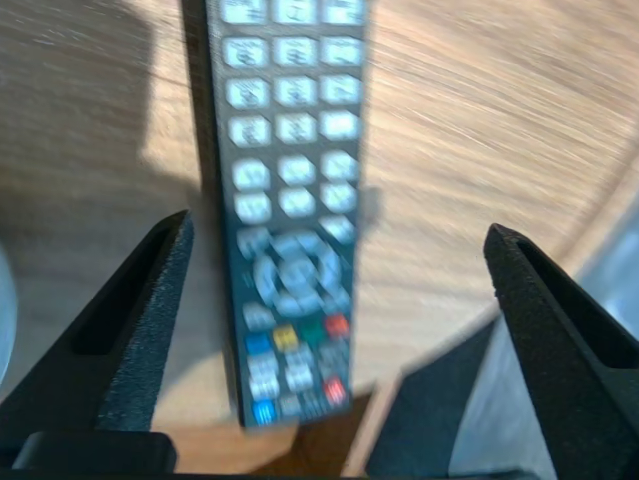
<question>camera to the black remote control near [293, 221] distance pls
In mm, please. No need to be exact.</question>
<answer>Approx. 166 millimeters</answer>
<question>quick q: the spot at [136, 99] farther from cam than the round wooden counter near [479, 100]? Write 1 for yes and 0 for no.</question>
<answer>0</answer>
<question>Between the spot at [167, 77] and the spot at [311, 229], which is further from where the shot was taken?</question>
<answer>The spot at [311, 229]</answer>
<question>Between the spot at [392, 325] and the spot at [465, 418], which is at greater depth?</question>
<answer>The spot at [465, 418]</answer>
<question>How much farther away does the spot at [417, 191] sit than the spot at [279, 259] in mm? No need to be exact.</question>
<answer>Approx. 52 millimeters</answer>
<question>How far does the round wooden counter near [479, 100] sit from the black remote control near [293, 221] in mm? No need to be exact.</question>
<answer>Approx. 117 millimeters</answer>
